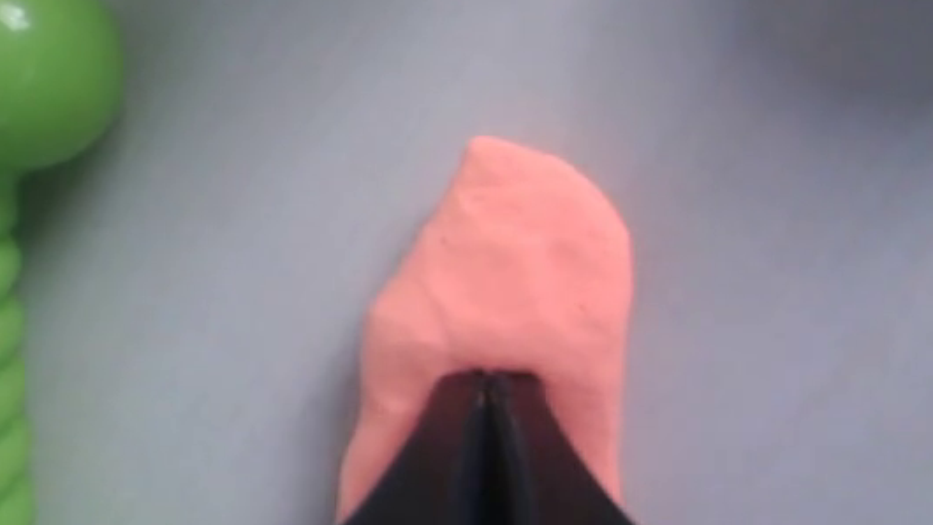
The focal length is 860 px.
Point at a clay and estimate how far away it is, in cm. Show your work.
Pixel: (514, 282)
Edge pixels: (367, 325), (624, 341)
Apparent size = sqrt((624 - 367)^2 + (341 - 325)^2) = 257 px
Physical size ≈ 3.6 cm
Distance = focal length * physical size / apparent size = 860 * 3.6 / 257 = 12.0 cm
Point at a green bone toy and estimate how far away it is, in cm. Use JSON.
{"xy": [22, 41], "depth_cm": 11.2}
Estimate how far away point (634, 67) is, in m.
0.130
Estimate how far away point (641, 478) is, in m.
0.136
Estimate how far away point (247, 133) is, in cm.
13.8
